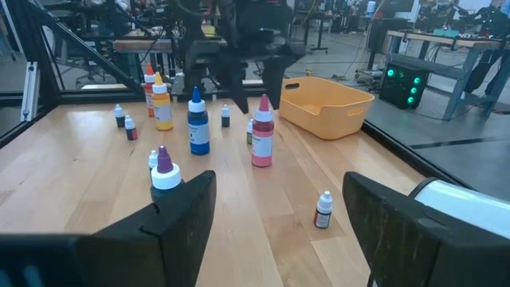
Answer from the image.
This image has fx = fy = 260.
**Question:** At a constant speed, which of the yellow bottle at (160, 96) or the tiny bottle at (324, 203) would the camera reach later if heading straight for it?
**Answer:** The yellow bottle.

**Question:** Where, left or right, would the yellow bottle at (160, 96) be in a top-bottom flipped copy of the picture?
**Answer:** Left.

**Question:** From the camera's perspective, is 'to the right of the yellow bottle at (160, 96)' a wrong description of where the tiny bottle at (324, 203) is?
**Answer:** No.

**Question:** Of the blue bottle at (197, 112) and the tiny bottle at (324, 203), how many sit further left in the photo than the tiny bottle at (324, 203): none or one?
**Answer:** One.

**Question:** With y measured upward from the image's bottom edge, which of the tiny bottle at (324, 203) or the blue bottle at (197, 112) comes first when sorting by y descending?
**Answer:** The blue bottle.

